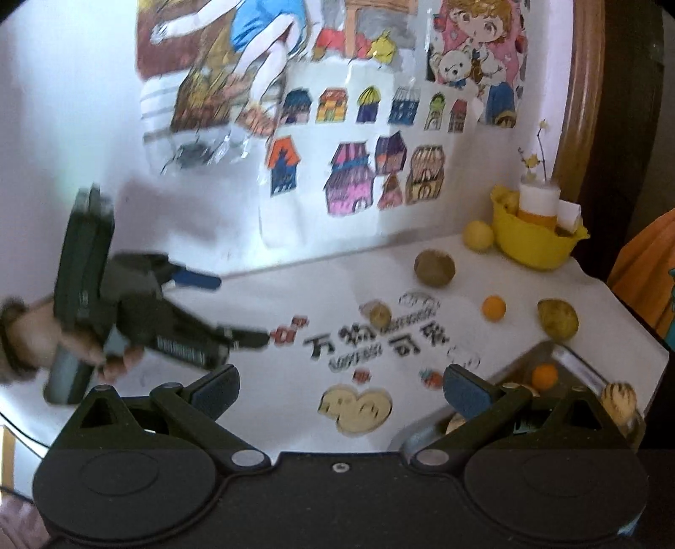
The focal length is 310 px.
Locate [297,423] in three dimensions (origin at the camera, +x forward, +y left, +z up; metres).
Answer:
(0.280, 0.041, -0.125)

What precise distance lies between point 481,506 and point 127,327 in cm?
22.2

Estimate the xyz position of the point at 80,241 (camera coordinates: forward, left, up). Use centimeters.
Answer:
(14.3, 15.9, 3.0)

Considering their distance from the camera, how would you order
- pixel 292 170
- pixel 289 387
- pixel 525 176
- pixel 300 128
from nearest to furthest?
pixel 289 387 < pixel 300 128 < pixel 292 170 < pixel 525 176

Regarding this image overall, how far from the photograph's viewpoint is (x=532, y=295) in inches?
18.00

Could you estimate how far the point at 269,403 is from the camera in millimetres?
296

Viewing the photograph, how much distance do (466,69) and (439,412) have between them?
51.0cm

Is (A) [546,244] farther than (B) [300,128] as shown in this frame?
Yes

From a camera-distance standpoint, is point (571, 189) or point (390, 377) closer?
point (390, 377)

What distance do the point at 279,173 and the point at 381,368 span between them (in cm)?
27.7

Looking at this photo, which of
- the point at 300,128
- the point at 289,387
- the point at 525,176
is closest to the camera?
the point at 289,387

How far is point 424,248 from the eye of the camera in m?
0.550

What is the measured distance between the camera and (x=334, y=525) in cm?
3.9

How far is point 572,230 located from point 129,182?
0.722 meters

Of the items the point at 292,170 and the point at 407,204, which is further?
the point at 407,204

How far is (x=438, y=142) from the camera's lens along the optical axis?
18.16 inches

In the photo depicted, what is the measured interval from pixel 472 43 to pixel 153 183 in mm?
532

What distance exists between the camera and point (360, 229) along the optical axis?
1.597ft

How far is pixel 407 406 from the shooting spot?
0.300 metres

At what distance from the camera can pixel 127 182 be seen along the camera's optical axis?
12.14 inches

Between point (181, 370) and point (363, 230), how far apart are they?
33.1 centimetres

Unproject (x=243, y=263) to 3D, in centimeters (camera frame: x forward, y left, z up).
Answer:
(45.1, 14.4, 4.1)

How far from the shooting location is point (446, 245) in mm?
564
